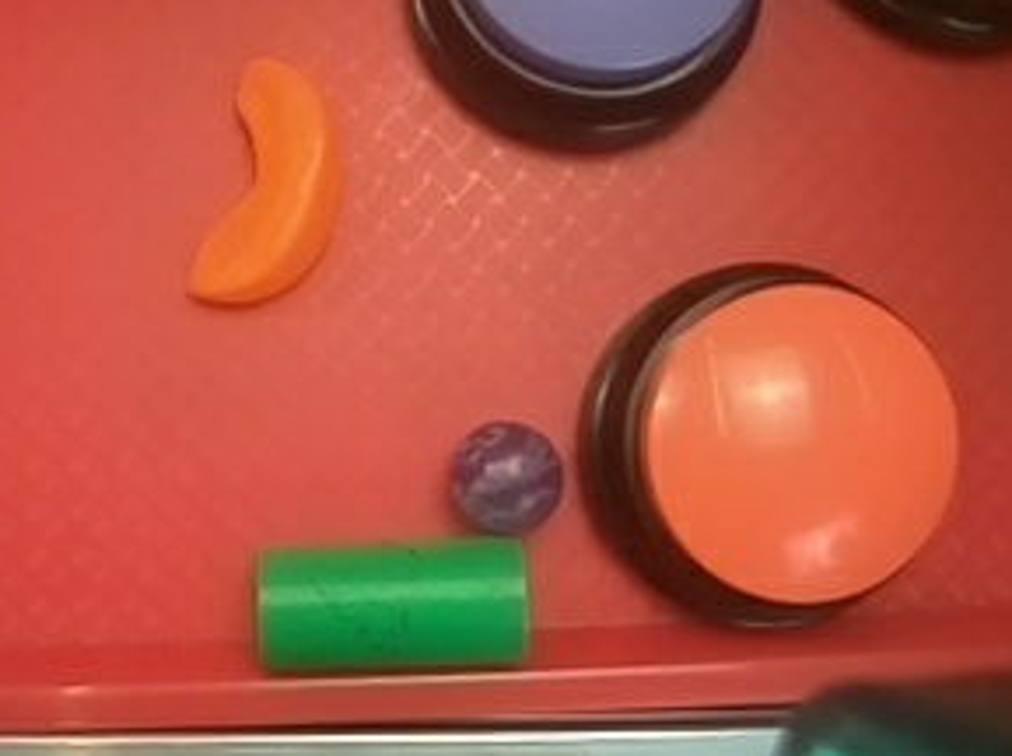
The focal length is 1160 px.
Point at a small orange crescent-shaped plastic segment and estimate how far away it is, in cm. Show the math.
Position in the image: (274, 236)
Opposite edges: (249, 302), (307, 78)
Size in pixels = √((307 - 249)² + (302 - 78)²) = 231 px
Real size ≈ 5.7 cm
Distance from the camera = focal length × real size / size in pixels = 1160 × 5.7 / 231 = 28.6 cm
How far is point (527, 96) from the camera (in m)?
0.272
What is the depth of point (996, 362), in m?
0.292
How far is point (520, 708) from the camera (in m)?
0.274
